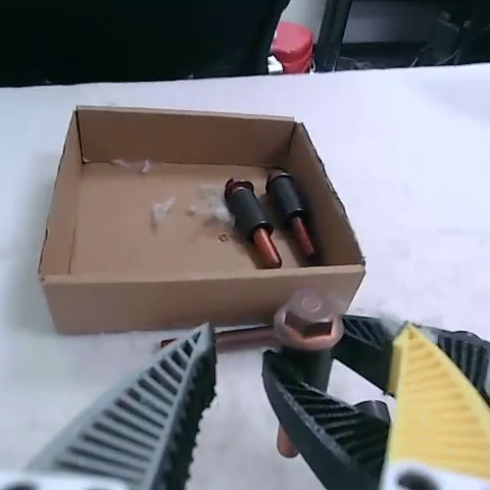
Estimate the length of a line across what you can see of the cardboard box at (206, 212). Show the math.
Real size ≈ 16.8 cm
Endpoints: (47, 222), (341, 205)
Size in the image = √((341 - 47)² + (222 - 205)²) = 294 px
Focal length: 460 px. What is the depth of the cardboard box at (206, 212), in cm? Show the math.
Depth = focal length × real size / size in the image = 460 × 16.8 / 294 = 26.3 cm
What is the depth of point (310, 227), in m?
0.313
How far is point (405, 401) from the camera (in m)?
0.098
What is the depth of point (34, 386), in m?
0.224
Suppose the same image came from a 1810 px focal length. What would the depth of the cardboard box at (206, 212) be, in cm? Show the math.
Depth = focal length × real size / size in the image = 1810 × 16.8 / 294 = 103.4 cm
